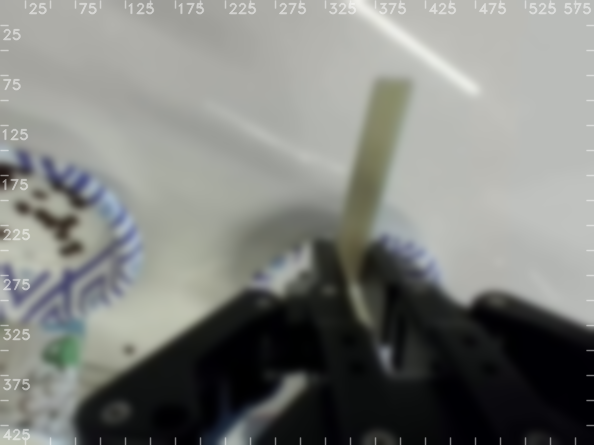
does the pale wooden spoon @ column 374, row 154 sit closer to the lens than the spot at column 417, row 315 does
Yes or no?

no

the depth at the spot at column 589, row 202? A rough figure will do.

approx. 351 mm

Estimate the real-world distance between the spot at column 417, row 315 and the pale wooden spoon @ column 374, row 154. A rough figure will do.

approx. 51 mm

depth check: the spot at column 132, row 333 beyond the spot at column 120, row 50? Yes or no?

yes

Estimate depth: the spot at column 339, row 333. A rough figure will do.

approx. 101 mm

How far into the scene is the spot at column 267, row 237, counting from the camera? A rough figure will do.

approx. 333 mm

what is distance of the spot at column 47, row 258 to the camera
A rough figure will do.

approx. 313 mm

